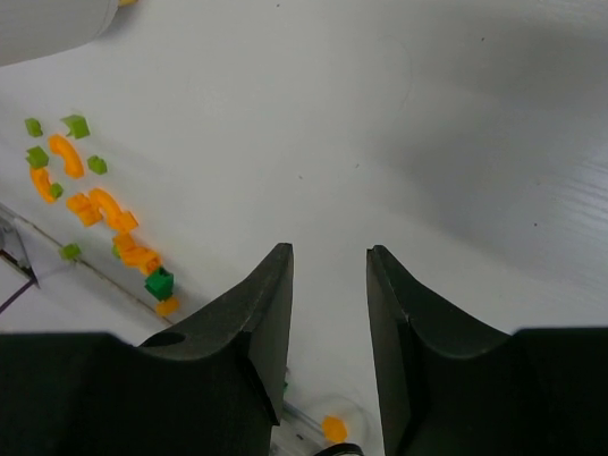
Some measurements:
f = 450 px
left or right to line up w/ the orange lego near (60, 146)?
Left.
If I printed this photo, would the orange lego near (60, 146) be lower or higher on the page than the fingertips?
Higher.
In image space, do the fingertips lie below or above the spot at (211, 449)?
Above.
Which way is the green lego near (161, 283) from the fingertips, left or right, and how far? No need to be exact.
Left 15 cm.
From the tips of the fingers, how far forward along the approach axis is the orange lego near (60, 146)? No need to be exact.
21 cm.
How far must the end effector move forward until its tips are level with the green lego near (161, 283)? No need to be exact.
12 cm.
